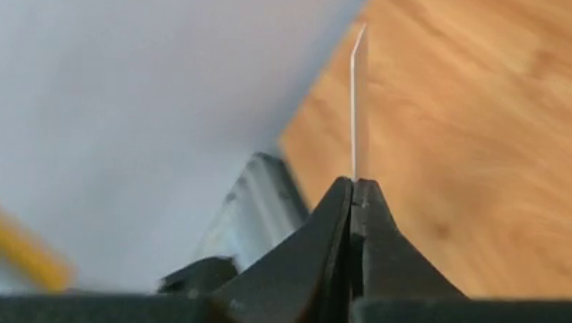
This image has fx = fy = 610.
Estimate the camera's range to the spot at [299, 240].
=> About 10.5 cm
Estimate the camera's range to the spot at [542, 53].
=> About 48.4 cm
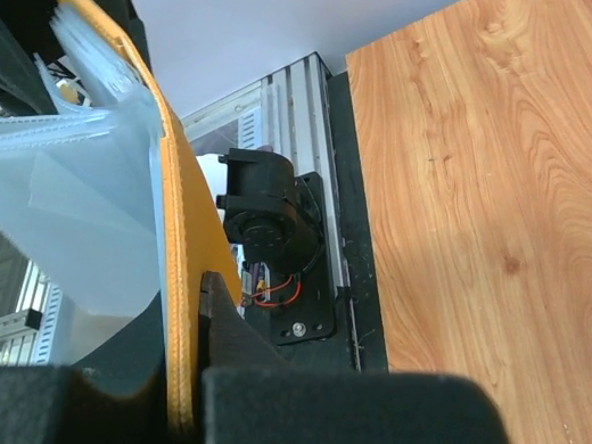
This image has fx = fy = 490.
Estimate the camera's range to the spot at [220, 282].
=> About 13.0 cm
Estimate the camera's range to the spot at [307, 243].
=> About 49.7 cm
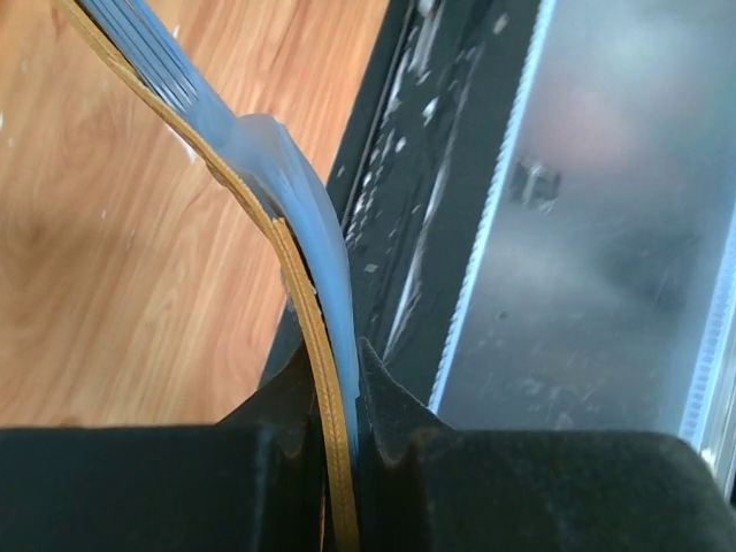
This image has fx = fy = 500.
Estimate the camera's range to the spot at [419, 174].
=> About 42.1 cm
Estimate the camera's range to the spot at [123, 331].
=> About 32.7 cm
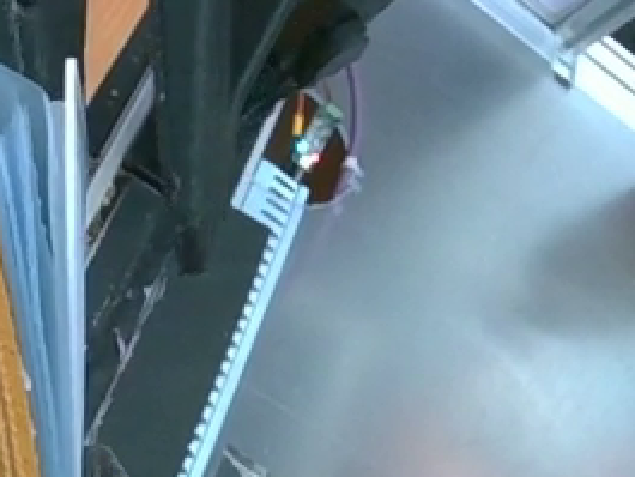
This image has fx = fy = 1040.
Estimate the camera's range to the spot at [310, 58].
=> About 59.1 cm
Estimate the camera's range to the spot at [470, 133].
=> About 83.5 cm
